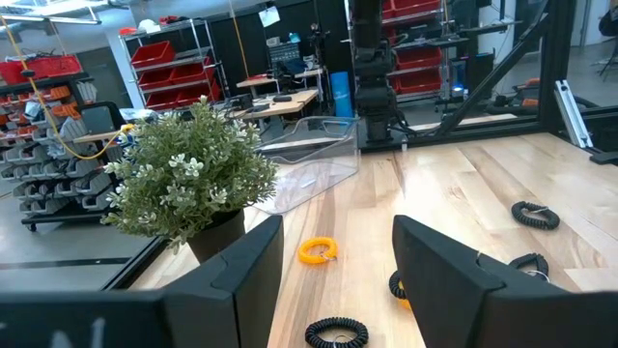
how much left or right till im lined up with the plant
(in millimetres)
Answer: Left: 127 mm.
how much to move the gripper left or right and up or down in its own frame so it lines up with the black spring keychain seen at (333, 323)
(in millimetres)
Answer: Right: 12 mm / down: 191 mm.
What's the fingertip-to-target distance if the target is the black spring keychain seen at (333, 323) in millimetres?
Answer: 242 mm.
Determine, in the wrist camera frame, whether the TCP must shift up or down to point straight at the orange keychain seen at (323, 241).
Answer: Down.
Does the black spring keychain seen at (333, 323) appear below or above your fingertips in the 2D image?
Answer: Below.
